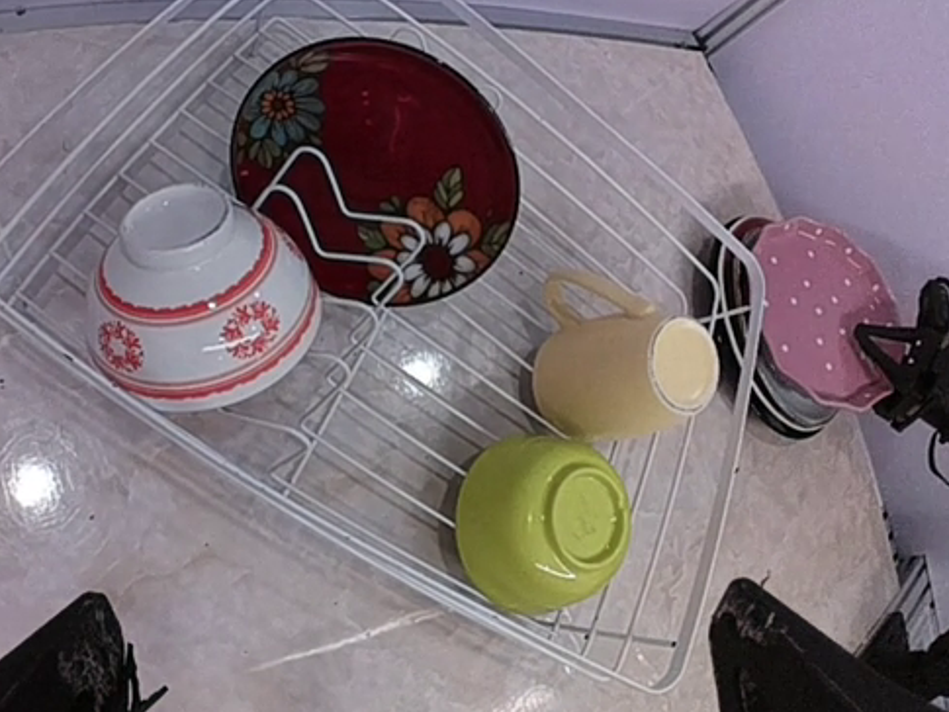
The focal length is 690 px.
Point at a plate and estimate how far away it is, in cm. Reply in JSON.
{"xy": [386, 153], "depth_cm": 34.9}
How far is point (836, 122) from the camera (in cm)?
70.5
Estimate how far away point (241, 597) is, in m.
0.333
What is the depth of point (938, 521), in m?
0.650
